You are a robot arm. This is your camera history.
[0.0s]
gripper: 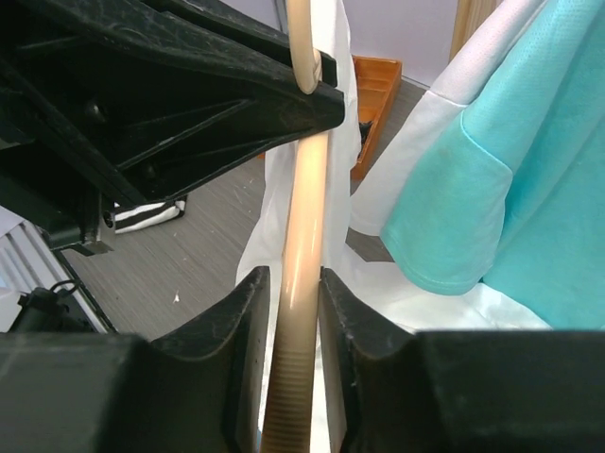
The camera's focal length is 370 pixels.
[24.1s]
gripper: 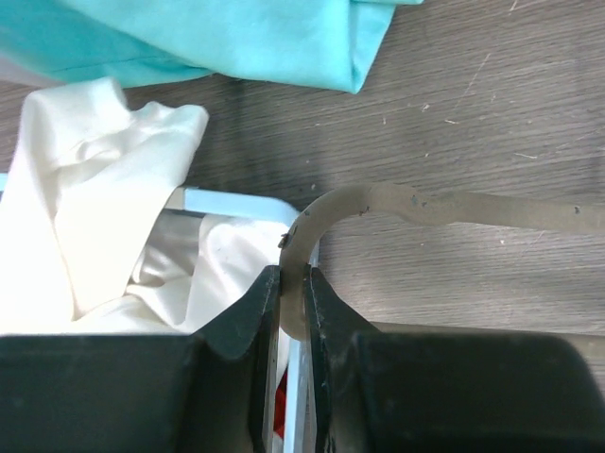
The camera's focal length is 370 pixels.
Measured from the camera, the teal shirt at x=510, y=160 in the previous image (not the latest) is 208 mm away.
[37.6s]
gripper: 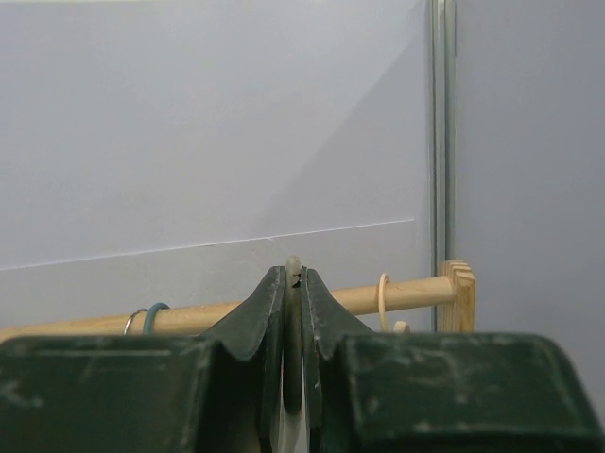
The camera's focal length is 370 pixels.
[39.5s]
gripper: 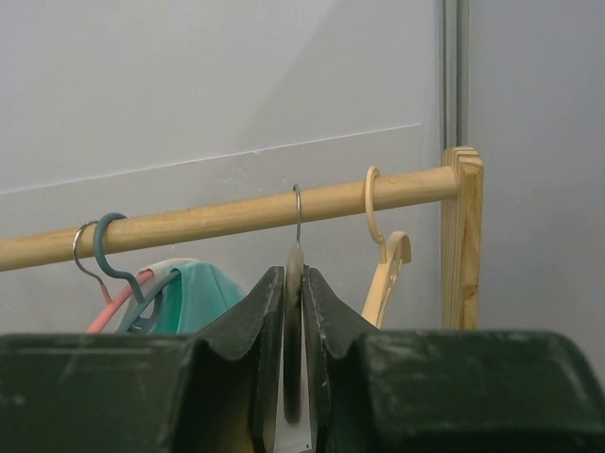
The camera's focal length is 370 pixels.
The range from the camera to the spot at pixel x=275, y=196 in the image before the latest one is 598 mm.
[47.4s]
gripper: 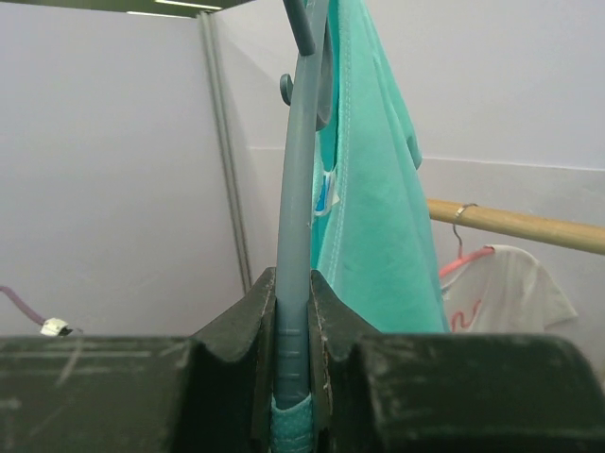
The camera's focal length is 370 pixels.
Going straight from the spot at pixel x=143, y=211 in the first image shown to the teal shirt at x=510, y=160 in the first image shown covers 615 mm.
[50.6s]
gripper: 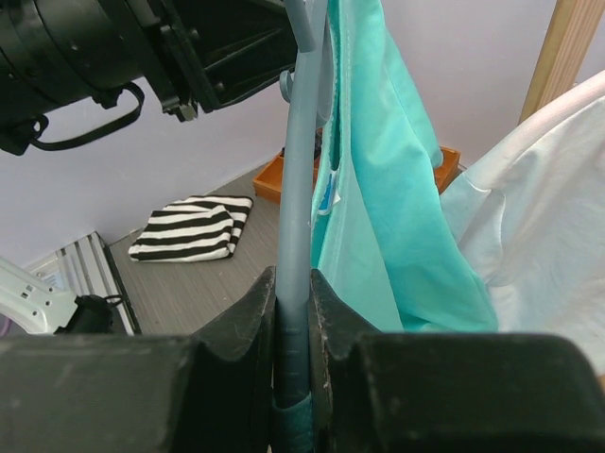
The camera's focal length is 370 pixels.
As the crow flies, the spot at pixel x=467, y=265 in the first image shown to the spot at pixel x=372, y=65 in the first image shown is 583 mm.
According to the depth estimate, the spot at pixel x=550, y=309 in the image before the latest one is 633 mm from the camera.
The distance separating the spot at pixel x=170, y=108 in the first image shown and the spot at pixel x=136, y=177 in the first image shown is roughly 26 mm.
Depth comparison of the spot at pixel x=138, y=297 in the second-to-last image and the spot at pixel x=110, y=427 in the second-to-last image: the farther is the spot at pixel x=138, y=297 in the second-to-last image.
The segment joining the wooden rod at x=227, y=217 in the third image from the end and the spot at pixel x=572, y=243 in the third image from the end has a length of 385 mm.
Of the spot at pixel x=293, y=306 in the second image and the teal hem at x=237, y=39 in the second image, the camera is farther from the teal hem at x=237, y=39 in the second image.
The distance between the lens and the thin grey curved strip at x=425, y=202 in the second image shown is 148 mm.
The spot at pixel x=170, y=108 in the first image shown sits 113 mm from the camera.
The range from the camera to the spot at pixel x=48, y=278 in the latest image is 750 mm.
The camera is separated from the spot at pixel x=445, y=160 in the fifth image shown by 699 mm.
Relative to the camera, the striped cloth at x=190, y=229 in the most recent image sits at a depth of 761 mm.
